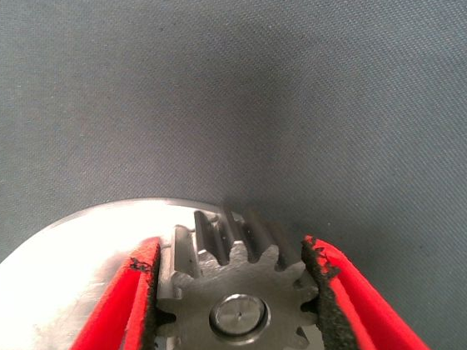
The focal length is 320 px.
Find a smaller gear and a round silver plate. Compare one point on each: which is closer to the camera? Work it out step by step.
Smaller gear: pixel (238, 305), depth: about 7.9 cm
Round silver plate: pixel (60, 287), depth: about 10.7 cm
Depths: 7.9 < 10.7
Answer: smaller gear
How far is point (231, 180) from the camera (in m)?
0.11
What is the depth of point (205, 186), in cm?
10.9
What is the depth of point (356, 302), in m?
0.07
